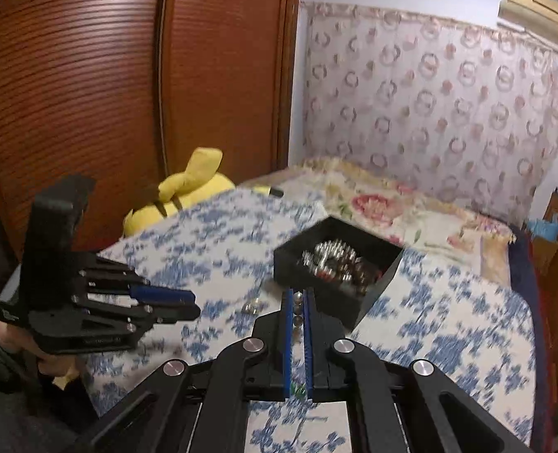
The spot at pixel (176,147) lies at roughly 92.2 cm from the camera.
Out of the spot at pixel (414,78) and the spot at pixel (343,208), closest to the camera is the spot at pixel (343,208).
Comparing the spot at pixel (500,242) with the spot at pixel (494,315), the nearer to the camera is the spot at pixel (494,315).
